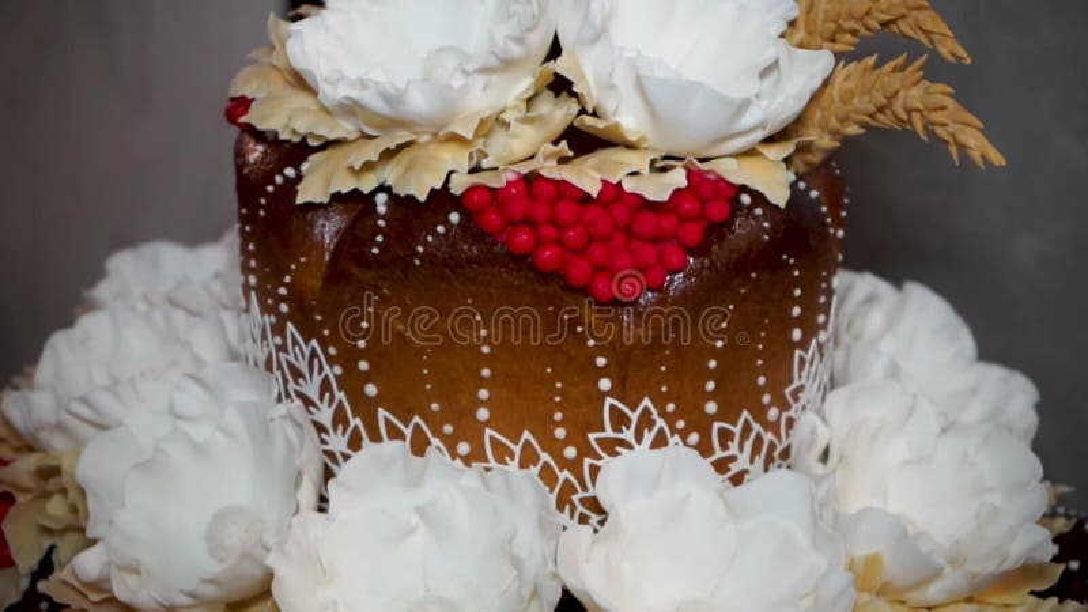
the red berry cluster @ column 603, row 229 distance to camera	82.2 centimetres.
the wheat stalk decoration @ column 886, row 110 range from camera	84.8 centimetres.
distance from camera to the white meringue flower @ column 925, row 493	87.8 centimetres.
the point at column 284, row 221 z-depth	87.3 centimetres.
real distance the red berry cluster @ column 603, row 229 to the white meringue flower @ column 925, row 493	18.4 centimetres.
